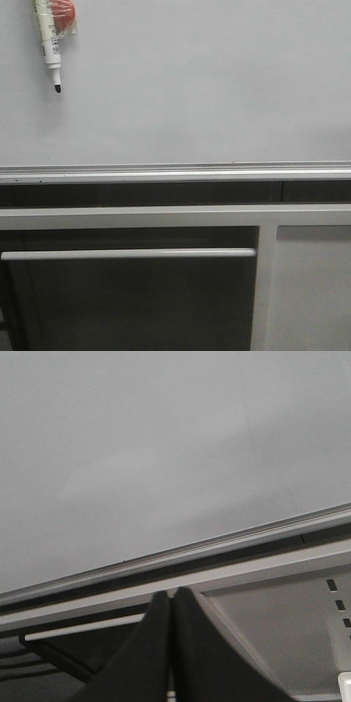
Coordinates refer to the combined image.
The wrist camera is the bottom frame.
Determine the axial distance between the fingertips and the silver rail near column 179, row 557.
21.6 centimetres
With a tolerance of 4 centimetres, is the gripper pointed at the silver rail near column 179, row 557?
no
